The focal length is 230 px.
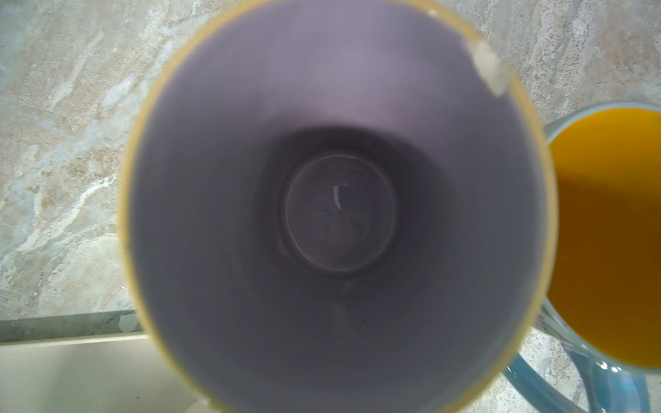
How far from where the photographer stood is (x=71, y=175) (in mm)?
195

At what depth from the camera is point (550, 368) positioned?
0.18m

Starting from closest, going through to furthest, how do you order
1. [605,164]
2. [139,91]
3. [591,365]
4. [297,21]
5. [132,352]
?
[297,21]
[591,365]
[605,164]
[132,352]
[139,91]

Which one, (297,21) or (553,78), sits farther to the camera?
(553,78)

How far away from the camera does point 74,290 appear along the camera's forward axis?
18.5cm

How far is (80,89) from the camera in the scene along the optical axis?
20.2cm

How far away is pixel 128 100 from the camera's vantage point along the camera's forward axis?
0.20 m

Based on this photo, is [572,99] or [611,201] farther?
[572,99]

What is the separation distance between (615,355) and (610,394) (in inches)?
0.95

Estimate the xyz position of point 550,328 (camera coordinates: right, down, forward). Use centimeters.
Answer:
(7.5, 4.2, 8.3)

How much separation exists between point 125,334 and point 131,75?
20.0 cm

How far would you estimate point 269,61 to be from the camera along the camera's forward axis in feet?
0.19

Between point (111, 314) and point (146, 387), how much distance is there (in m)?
0.06

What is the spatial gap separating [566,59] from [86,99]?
0.42 m

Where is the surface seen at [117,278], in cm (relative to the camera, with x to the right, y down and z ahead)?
(-17.9, 5.7, 18.7)

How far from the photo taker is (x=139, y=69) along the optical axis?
0.20 metres

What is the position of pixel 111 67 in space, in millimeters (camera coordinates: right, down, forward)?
(-201, -112, 204)

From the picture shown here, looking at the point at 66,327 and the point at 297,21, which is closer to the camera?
the point at 297,21

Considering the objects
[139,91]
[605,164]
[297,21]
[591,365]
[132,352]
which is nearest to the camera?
[297,21]

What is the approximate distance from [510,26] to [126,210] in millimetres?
297

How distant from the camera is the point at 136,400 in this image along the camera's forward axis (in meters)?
0.17

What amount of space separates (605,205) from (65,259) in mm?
365

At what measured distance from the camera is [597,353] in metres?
0.07
